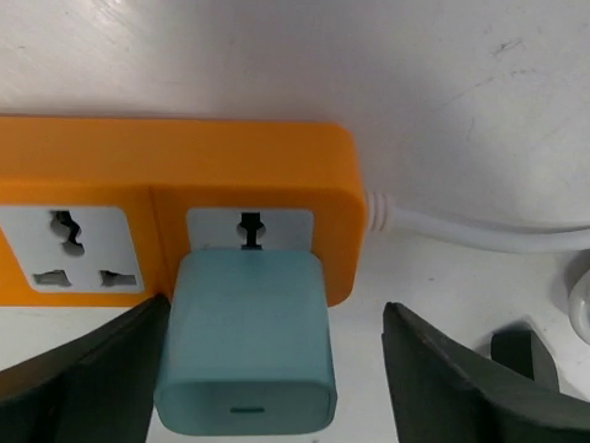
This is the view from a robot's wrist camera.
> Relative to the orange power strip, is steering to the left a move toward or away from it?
toward
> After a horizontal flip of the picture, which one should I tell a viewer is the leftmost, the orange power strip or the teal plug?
the teal plug
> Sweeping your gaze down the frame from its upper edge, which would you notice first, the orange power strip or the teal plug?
the orange power strip
